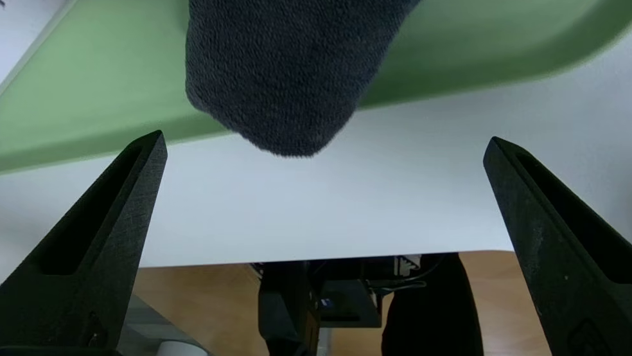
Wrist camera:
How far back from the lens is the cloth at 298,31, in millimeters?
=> The depth is 111 mm.
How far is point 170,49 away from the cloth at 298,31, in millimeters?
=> approx 90 mm
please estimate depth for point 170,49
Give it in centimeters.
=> It's about 17.7 cm away.
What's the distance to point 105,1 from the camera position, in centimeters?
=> Estimated at 16.3 cm.
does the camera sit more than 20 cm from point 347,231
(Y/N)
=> Y
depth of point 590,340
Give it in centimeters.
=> Around 7.8 cm.
